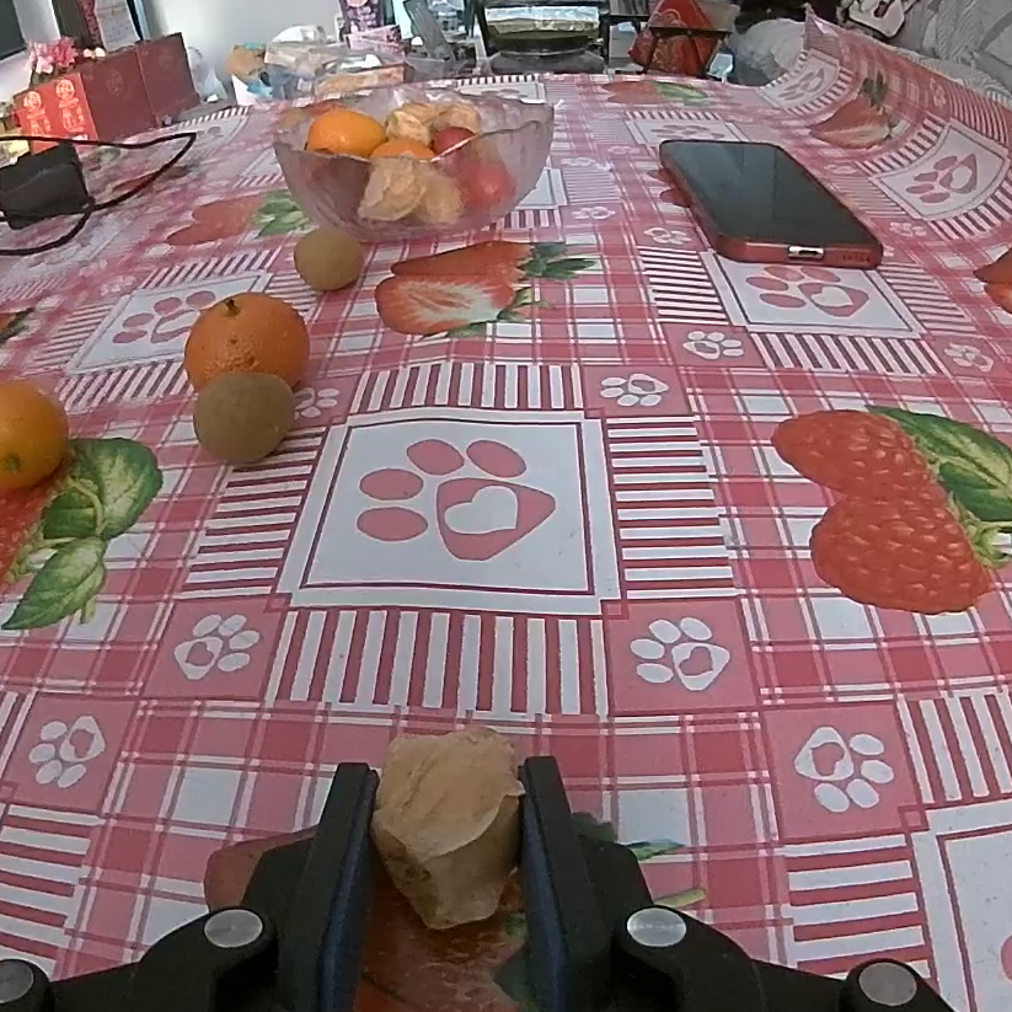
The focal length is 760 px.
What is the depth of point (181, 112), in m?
2.435
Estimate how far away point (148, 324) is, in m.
0.281
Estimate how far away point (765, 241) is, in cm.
26.2
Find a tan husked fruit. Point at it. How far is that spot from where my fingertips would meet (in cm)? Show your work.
Where the fingertips would meet: pixel (454, 796), depth ≈ 12.9 cm
Tan husked fruit: pixel (245, 411), depth ≈ 19.0 cm
Forward = object depth - fingertip depth = 19.0 - 12.9 = 6.1 cm
Right of the fingertips ≈ -5.4 cm
Down from the fingertips ≈ -8.3 cm
Straight-line distance = √(forward² + right² + down²) = √(6.1² + (-5.4)² + (-8.3)²) = 11.6 cm
